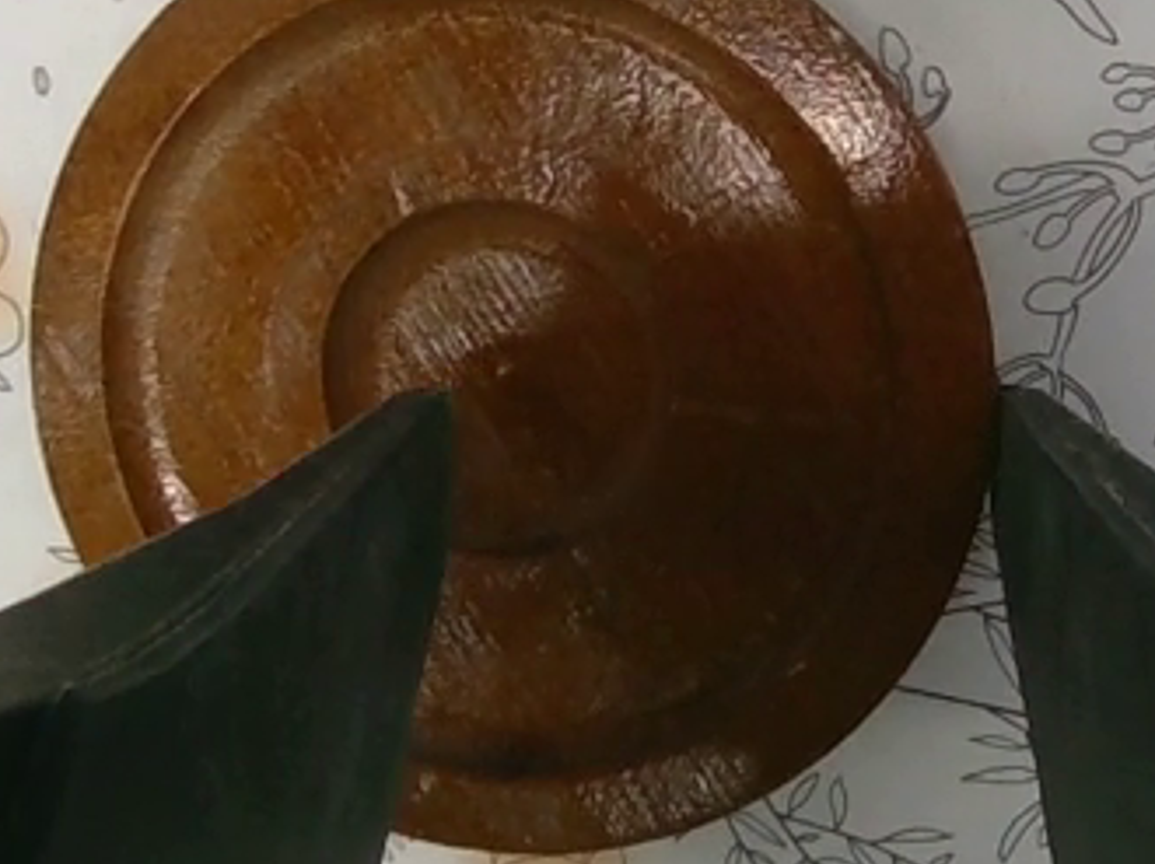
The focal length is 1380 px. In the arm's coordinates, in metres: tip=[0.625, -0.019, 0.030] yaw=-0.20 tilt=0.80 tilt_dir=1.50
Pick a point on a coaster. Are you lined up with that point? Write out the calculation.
Coaster: at (516, 148)
Going straight down, the gripper lands at: (722, 415)
Gap right in the picture ≈ -0.022 m
Gap up in the picture ≈ 0.029 m
Picture right, in the arm's axes = (cos(yaw), sin(yaw)) = (cos(-0.20), sin(-0.20)) = (0.980, -0.199)
Picture up, in the arm's axes = (-sin(yaw), cos(yaw)) = (0.199, 0.980)
Move = gap right · picture right + gap up · picture up = -0.022 · (0.980, -0.199) + 0.029 · (0.199, 0.980) = (-0.016, 0.033) m
Goal = tip + move = (0.625, -0.019) + (-0.016, 0.033) = (0.609, 0.014) m
Length of the move = √((-0.016)² + 0.033²) = 0.037 m
Lined up (within 0.02 m)? 0.037 ≥ 0.02, so no
